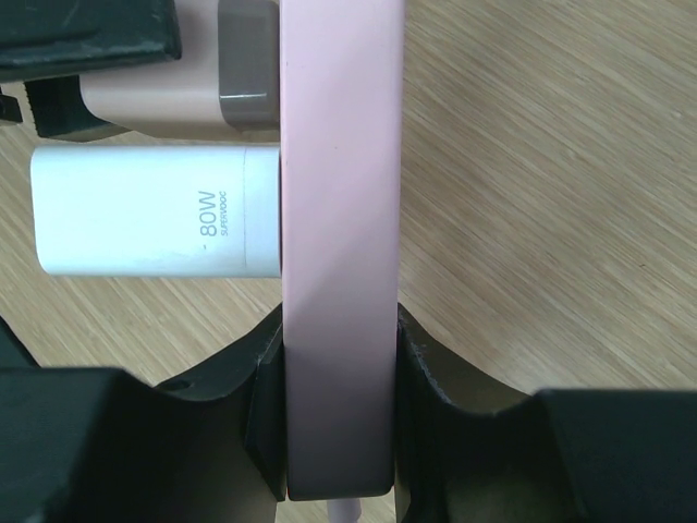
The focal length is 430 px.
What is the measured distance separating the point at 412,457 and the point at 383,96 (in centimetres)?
7.5

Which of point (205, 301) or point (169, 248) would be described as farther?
point (205, 301)

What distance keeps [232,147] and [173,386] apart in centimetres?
5.3

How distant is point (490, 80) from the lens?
0.26 meters

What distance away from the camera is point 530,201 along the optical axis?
0.829ft

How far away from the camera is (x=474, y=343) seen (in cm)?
25.6

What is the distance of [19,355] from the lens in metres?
0.35

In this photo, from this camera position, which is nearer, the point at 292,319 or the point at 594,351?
the point at 292,319

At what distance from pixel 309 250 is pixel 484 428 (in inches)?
2.32

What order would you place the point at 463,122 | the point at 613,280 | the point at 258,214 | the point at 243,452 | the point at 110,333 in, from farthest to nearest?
1. the point at 110,333
2. the point at 463,122
3. the point at 613,280
4. the point at 258,214
5. the point at 243,452

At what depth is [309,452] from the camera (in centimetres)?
10.1

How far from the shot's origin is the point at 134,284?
1.059ft

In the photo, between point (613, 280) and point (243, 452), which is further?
point (613, 280)

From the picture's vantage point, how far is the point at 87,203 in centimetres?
9.3

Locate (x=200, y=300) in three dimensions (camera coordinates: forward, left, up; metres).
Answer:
(0.307, 0.108, -0.028)

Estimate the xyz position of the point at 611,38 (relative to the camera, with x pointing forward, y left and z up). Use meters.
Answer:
(0.247, -0.153, 0.130)

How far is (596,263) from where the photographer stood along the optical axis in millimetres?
241

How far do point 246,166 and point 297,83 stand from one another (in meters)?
0.02

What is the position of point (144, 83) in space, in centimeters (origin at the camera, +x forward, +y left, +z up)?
(9.1, 4.4, 3.8)

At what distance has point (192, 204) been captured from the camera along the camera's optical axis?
0.305 feet

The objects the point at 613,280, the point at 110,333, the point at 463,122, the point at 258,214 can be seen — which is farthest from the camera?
the point at 110,333

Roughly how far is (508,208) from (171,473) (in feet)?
0.81

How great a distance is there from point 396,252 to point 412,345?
0.02 m
